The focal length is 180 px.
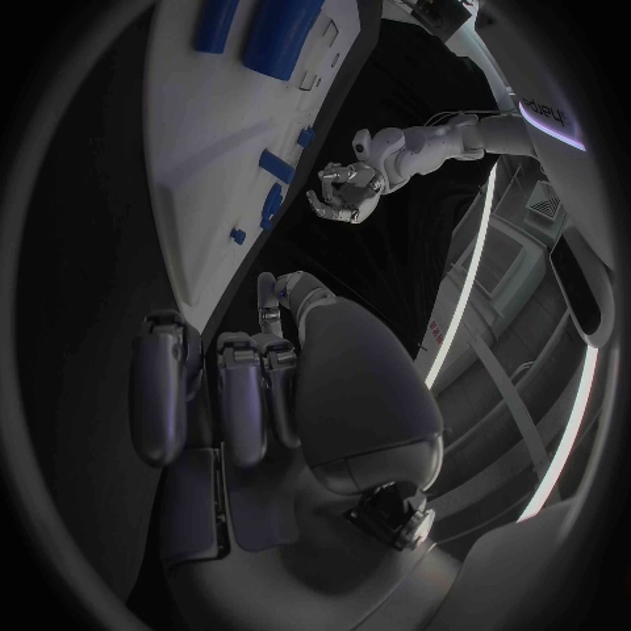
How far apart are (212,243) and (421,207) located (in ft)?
4.05

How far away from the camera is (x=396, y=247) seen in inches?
38.24

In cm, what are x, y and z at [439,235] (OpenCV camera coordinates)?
(97.3, -48.0, 108.1)

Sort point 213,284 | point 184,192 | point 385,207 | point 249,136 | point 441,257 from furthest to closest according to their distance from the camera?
1. point 441,257
2. point 385,207
3. point 213,284
4. point 249,136
5. point 184,192

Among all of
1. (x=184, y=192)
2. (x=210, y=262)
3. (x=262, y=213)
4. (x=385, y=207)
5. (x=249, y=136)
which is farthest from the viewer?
(x=385, y=207)

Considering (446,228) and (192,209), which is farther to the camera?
(446,228)

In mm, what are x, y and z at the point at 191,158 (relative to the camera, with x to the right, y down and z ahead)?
(-71, -75, 76)

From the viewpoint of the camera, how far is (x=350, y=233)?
0.86 m

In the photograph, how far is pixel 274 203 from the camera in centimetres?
29.9

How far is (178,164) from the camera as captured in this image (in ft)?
0.23

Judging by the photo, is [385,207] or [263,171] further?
[385,207]

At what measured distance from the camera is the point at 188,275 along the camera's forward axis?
112mm

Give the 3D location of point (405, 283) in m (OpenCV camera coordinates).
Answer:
(0.639, -0.174, 1.091)

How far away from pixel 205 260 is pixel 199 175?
0.07m

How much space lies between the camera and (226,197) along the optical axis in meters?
0.12

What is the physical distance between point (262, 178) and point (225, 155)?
0.11m

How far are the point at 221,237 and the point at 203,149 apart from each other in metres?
0.07

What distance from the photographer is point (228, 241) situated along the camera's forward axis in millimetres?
173

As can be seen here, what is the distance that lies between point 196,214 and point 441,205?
4.789 ft

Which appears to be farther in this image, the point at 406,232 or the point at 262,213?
the point at 406,232

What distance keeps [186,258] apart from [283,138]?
202 millimetres

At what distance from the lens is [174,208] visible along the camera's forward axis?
0.07m

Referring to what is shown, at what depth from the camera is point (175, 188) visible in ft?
0.21
